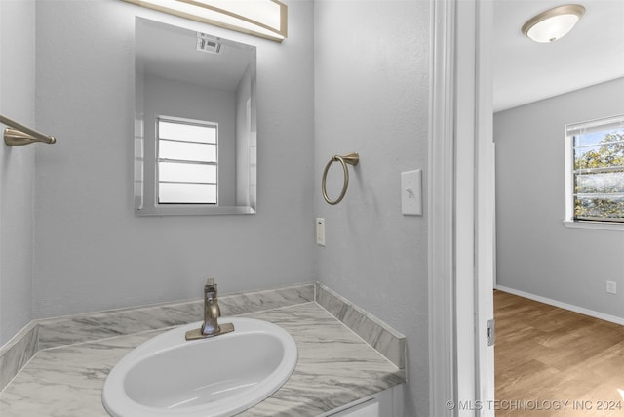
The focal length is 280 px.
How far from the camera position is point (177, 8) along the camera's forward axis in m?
0.97

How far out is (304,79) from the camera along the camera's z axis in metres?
1.18

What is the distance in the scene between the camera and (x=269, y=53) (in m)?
1.11

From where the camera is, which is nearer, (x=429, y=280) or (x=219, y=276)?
(x=429, y=280)

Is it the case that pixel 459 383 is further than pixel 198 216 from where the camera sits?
No

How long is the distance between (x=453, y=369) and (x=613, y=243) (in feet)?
10.3

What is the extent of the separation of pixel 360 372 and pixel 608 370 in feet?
7.35

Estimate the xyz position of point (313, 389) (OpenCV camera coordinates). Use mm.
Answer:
(3, 419, 642)

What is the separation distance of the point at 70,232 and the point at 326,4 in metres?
1.22

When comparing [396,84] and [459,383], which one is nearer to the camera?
[459,383]

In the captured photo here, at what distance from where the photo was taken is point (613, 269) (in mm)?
2520

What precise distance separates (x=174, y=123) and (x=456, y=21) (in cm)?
89

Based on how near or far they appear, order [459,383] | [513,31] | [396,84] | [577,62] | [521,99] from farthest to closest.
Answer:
[521,99] → [577,62] → [513,31] → [396,84] → [459,383]

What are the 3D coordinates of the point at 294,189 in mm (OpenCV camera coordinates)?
(-72, -79, 1172)

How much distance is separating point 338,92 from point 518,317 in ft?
9.51

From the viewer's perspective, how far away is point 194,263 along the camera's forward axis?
101 cm

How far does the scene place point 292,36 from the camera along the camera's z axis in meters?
1.16

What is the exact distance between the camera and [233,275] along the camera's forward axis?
1.07 meters

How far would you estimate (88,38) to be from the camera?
87cm

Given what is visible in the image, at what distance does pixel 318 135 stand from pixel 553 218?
3.12 m

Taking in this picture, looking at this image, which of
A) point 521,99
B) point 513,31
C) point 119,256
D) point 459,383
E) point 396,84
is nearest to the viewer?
point 459,383

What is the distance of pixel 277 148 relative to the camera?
3.73 ft

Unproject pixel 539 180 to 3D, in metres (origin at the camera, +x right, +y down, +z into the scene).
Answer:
(2.50, -0.31, 3.03)
